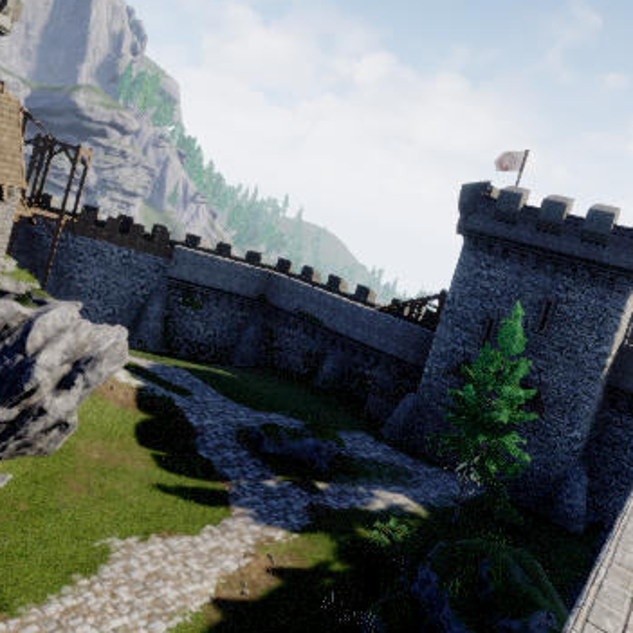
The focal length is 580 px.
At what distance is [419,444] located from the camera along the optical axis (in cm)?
3704

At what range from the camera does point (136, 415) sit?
27.4 m

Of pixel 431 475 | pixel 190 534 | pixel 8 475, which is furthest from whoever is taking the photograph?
pixel 431 475

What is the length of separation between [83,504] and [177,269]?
94.8 ft

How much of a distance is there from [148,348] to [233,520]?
26.8 metres

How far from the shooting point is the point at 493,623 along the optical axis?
16833mm

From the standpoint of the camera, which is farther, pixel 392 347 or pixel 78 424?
pixel 392 347

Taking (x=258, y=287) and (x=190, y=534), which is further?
(x=258, y=287)

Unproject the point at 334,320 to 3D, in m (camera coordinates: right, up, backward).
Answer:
(1.45, -0.14, -45.00)

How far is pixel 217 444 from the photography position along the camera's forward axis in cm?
2861

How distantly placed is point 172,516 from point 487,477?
544 inches

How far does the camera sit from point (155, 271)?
47.7 m

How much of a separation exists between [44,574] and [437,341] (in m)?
25.7

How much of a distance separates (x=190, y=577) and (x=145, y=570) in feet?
4.72

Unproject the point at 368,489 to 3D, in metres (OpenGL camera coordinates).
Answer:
(2.60, -8.37, -29.18)

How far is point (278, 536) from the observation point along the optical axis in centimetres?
2302

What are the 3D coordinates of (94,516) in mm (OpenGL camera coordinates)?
(-7541, -6735, -20461)

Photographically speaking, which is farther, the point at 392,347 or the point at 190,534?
the point at 392,347

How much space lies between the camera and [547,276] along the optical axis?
33209mm

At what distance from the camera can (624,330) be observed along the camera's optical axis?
33.4 m

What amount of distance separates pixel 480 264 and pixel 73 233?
31729 mm

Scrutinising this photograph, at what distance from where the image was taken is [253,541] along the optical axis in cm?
2218

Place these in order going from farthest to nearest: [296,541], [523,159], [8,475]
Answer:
[523,159] → [296,541] → [8,475]
